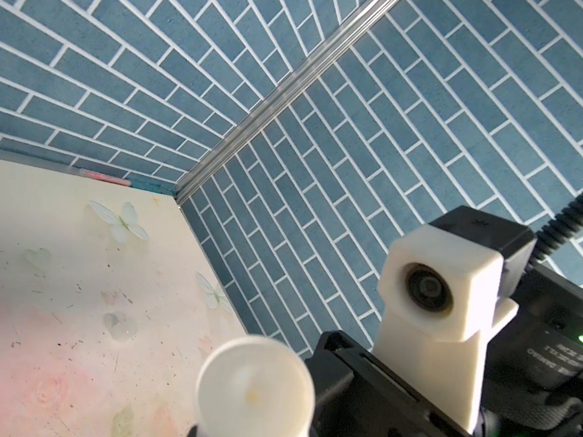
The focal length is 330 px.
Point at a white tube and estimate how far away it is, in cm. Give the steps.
Pixel: (256, 397)
Edge pixels: (197, 424), (310, 424)
Size in pixels = 310 - 197 = 113 px
Actual size: about 2.1 cm
Depth = focal length * actual size / size in pixels = 330 * 2.1 / 113 = 6.1 cm
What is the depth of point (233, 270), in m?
0.810
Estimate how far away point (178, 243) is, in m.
0.696
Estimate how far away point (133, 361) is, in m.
0.446
